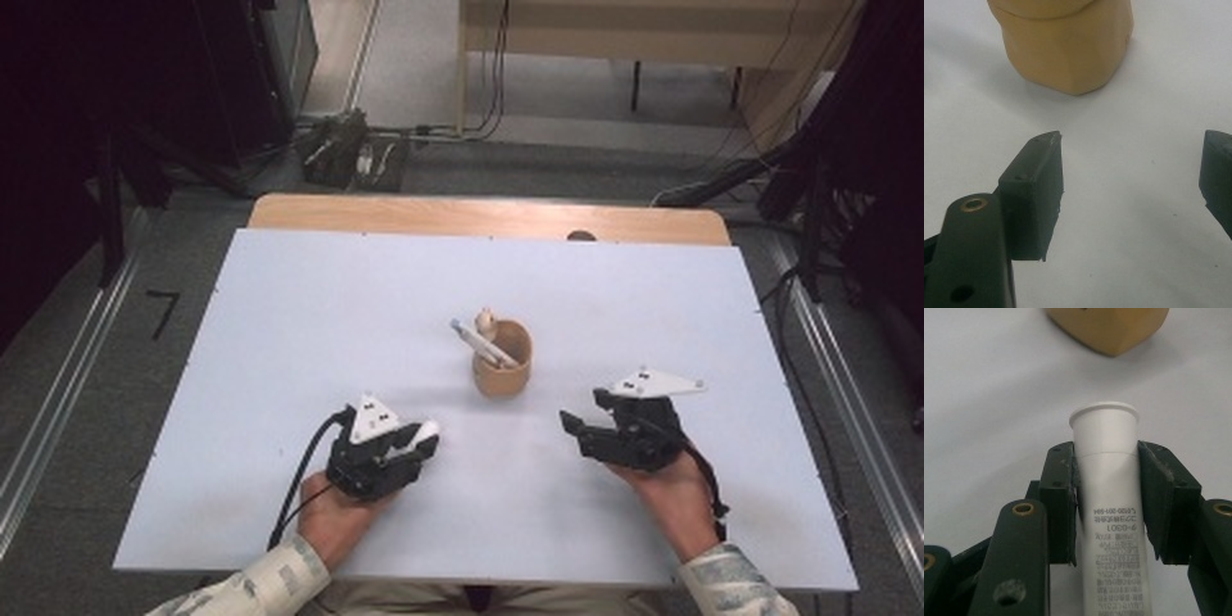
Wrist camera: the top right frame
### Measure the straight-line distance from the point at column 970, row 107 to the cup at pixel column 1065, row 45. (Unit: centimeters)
The distance is about 8.4cm.

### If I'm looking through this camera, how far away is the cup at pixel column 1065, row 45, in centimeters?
14.3cm.

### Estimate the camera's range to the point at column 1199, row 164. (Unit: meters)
Roughly 0.143m from the viewpoint.

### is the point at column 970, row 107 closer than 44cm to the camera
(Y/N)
Y

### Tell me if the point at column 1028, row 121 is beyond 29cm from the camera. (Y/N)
N

